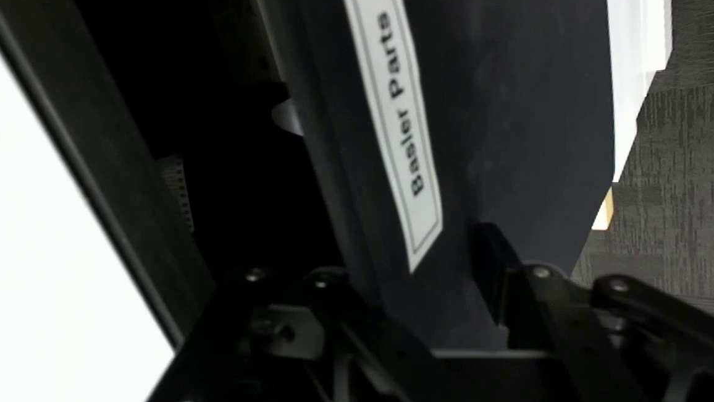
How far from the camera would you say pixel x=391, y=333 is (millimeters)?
93 millimeters
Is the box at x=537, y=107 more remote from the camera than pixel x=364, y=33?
Yes
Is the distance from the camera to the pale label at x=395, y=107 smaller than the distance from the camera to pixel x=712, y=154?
Yes
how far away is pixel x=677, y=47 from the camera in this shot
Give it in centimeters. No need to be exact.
109 centimeters
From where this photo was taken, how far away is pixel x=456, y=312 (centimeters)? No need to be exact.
16 centimeters
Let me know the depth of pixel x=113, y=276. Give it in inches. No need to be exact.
5 inches
